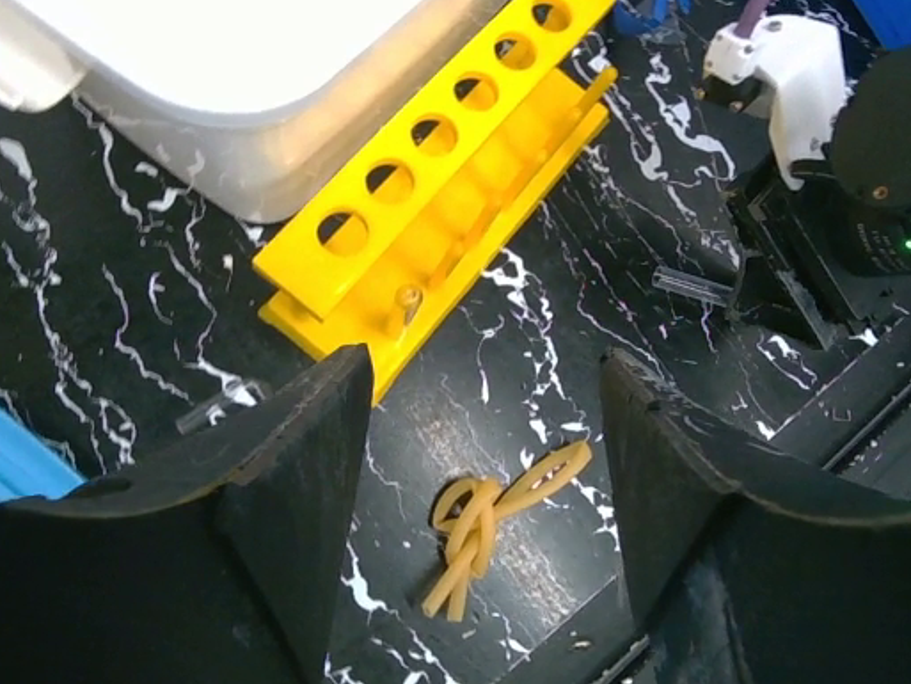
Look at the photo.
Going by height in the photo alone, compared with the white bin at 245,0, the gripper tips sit lower.
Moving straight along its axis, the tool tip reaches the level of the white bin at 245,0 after 31 cm.
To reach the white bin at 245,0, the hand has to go left.
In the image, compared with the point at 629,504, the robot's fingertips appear higher.
